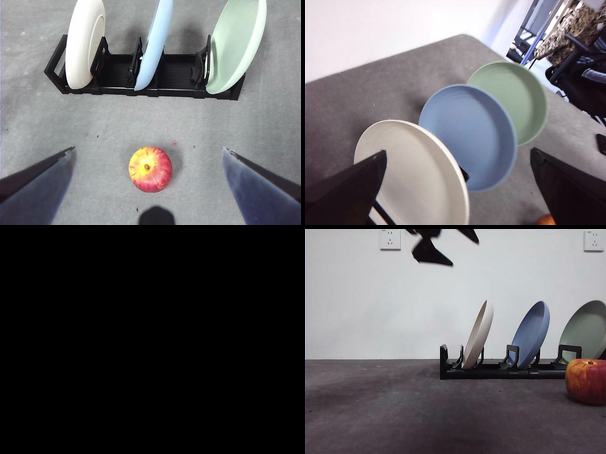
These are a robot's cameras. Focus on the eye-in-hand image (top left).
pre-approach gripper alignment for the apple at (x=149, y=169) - Left by 0.6 cm and down by 13.2 cm.
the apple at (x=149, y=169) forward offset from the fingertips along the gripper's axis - 16.0 cm.
